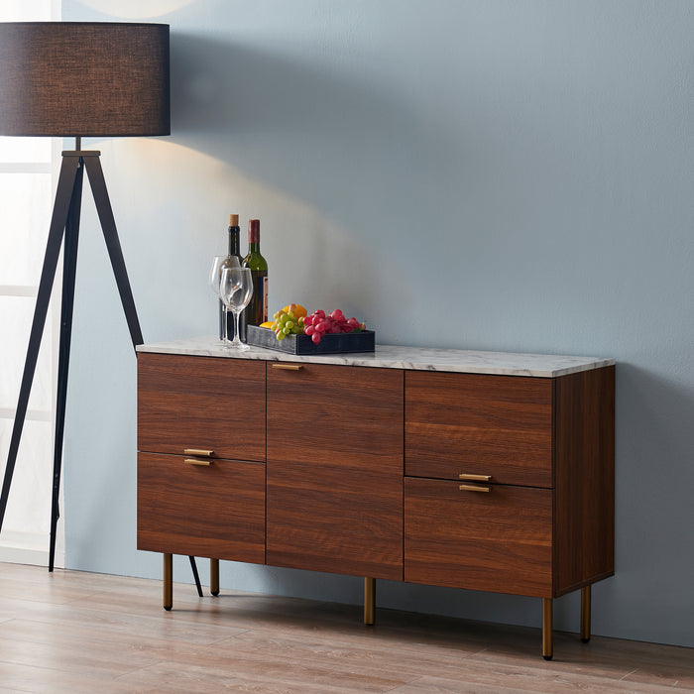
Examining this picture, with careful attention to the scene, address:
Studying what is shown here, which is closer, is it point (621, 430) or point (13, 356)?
point (621, 430)

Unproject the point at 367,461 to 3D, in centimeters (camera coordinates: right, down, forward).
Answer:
(5, 30, 541)

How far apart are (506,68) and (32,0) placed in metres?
2.00

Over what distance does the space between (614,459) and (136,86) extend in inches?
70.7

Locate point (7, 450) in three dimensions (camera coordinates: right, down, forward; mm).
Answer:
(-1194, 364, 7158)

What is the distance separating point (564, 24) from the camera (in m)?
5.51

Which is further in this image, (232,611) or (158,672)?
(232,611)

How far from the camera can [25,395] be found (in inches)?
252

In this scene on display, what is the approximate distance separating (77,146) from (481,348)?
147 cm

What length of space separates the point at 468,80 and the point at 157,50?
995mm

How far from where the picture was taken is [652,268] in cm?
540

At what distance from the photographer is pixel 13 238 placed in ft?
23.0

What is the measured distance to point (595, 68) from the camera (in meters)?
5.46

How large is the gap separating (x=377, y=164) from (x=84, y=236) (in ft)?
4.09

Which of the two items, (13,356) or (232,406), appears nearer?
(232,406)

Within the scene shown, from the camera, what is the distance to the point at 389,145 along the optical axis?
19.5 ft

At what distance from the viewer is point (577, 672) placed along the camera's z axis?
5136mm

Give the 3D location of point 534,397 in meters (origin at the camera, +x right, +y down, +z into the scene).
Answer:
(0.47, 0.12, 5.04)

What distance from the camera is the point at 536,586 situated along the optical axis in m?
5.10

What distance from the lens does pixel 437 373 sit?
17.1 feet

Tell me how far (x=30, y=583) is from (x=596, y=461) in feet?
6.90
